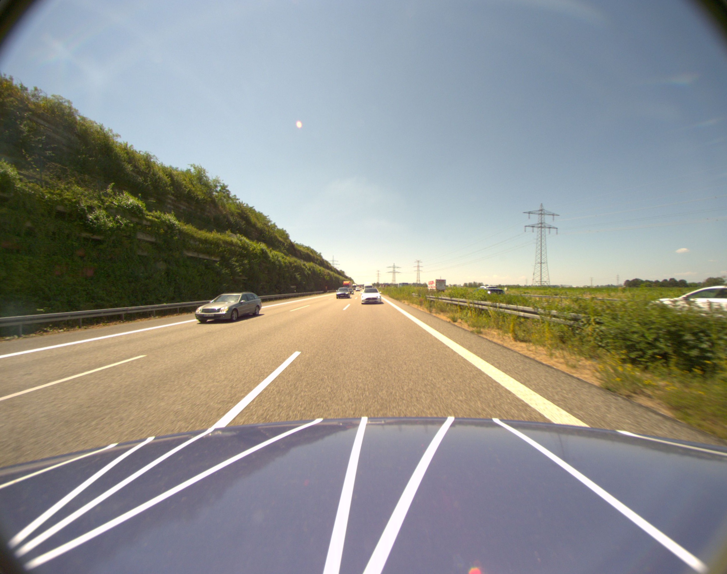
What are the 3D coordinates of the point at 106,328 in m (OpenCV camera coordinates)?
(-12.35, 1.83, 12.20)

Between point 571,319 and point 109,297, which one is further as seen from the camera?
point 109,297

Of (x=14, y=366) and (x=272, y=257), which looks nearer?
(x=14, y=366)

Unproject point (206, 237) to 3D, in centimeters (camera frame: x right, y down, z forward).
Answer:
(-1643, -544, 2644)

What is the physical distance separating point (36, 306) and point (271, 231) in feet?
170

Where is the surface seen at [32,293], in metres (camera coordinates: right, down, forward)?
(-15.47, 0.19, 11.88)

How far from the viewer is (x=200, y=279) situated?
2437 centimetres

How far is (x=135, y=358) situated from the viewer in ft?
21.3

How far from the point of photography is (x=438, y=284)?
60.6m

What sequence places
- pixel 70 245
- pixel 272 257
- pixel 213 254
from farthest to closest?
pixel 272 257
pixel 213 254
pixel 70 245

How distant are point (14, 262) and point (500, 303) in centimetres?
2123

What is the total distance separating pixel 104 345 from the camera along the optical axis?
838 cm

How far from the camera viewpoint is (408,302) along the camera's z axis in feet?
77.5

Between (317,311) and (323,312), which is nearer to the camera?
(323,312)

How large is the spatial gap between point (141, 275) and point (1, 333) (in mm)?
7142

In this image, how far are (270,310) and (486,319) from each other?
15918 millimetres

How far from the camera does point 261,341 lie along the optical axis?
323 inches

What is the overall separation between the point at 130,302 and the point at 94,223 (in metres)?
5.02

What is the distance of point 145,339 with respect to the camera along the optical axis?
914 cm

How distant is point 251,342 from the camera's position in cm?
804

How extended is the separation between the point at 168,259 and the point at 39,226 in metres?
7.90

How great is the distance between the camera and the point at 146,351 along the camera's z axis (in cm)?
732

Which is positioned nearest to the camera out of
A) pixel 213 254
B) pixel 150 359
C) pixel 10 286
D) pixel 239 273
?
pixel 150 359
